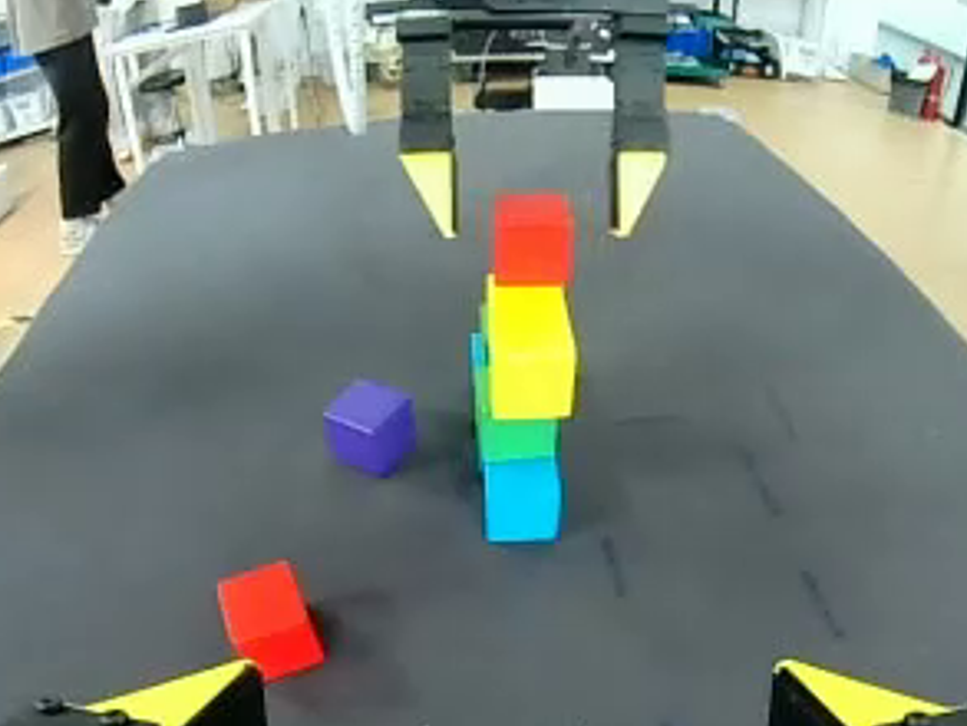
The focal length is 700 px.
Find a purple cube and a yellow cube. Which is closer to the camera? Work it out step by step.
Purple cube: pixel (371, 417), depth: about 31.2 cm
Yellow cube: pixel (526, 318), depth: about 26.6 cm
Compare the depths: 26.6 < 31.2
Closer to the camera: yellow cube
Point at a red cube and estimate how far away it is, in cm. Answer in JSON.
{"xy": [262, 602], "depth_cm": 23.5}
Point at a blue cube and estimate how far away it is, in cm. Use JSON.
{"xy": [526, 493], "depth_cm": 28.7}
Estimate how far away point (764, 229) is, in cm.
53.5
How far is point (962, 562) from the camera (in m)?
0.29
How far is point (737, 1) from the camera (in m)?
3.80
